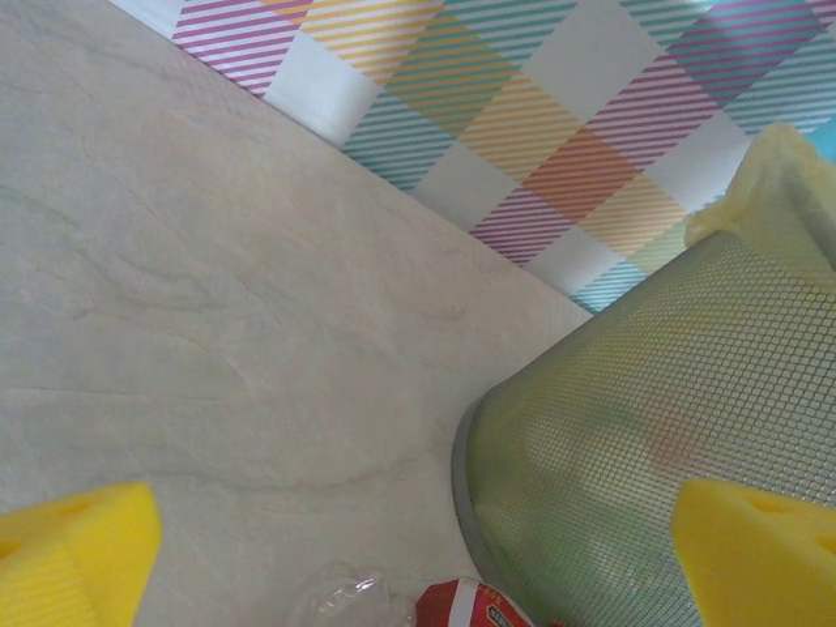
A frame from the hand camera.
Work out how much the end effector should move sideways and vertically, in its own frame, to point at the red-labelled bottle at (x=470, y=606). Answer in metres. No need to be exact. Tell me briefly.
You'd move 0.03 metres to the right and 0.19 metres down.

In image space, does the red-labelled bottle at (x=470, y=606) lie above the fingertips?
No.

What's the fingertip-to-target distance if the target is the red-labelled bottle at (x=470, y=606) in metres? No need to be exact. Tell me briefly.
Roughly 0.22 metres.

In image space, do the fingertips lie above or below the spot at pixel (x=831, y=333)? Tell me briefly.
In the picture, the fingertips are below the spot at pixel (x=831, y=333).

